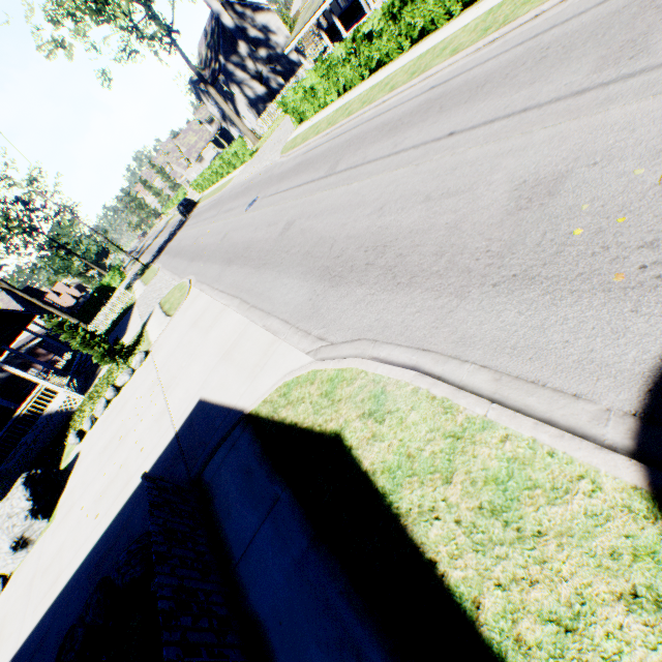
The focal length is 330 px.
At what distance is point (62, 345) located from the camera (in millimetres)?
23391

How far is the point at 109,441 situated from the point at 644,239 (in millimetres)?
13730

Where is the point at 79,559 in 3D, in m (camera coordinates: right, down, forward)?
(-5.70, 5.16, 7.49)

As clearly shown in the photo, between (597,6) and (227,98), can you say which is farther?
(227,98)

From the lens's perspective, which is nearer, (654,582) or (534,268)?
(654,582)

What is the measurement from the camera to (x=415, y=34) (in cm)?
1266

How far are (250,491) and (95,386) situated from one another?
1774 cm

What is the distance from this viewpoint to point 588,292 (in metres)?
3.27

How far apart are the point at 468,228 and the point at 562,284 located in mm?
1871

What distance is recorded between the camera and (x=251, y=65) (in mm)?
39156

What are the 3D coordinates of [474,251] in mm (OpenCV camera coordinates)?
(2003, -1107, 4629)

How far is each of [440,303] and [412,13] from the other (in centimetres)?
1364

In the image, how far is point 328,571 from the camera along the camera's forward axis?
10.9ft

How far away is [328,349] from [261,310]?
11.4ft

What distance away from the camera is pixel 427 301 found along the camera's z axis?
470 cm

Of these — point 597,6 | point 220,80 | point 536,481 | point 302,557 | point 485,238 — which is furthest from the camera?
point 220,80

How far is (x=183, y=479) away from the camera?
6398 mm

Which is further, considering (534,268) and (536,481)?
(534,268)

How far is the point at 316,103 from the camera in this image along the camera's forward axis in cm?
1880

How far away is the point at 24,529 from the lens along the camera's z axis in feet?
33.0

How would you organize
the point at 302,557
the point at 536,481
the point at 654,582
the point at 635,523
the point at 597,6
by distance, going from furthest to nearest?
the point at 597,6 → the point at 302,557 → the point at 536,481 → the point at 635,523 → the point at 654,582

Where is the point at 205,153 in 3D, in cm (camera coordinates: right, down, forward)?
(-2364, -3336, 6225)

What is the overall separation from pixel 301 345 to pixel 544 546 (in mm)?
4569
